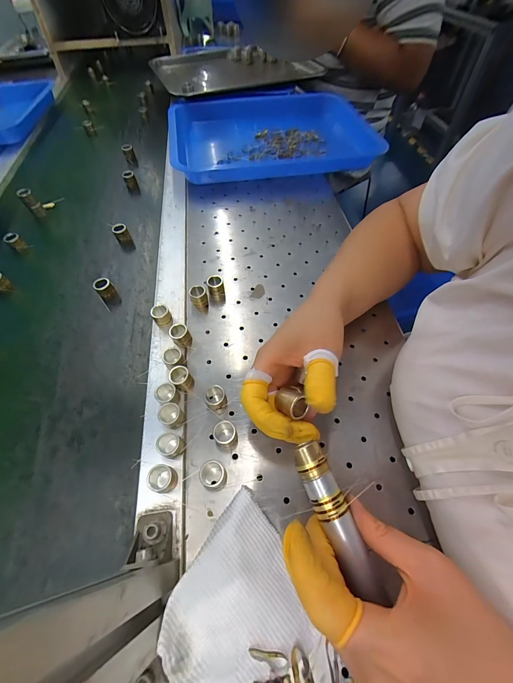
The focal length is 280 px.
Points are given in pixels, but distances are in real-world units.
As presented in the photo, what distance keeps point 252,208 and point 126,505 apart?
17.39 inches

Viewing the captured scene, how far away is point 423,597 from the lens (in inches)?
5.46

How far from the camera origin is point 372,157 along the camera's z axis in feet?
1.730

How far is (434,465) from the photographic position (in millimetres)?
206

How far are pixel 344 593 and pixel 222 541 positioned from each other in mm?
95

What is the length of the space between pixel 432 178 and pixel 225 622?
1.248 ft

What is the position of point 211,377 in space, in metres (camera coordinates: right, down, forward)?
(-0.047, 0.039, 0.300)

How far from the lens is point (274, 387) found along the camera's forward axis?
9.34 inches

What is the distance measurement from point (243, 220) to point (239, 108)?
39.6 cm

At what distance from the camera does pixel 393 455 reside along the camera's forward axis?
0.258 meters

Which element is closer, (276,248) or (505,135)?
(505,135)

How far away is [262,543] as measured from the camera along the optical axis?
207 millimetres

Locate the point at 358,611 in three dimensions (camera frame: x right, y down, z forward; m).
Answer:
(0.045, 0.120, 0.125)

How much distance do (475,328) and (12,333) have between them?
483 mm

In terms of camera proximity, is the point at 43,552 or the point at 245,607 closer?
the point at 245,607

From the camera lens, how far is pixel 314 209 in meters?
0.470

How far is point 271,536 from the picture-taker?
21.1 cm

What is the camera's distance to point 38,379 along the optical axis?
316mm

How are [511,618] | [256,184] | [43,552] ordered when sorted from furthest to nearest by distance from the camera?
[256,184] → [43,552] → [511,618]

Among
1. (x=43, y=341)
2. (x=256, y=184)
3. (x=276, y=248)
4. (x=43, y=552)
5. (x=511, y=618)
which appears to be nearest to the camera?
(x=511, y=618)

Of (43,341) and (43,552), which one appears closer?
(43,552)

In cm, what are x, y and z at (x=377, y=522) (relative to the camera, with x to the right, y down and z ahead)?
(7.3, 11.0, 17.1)

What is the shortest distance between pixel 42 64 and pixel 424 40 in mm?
1358
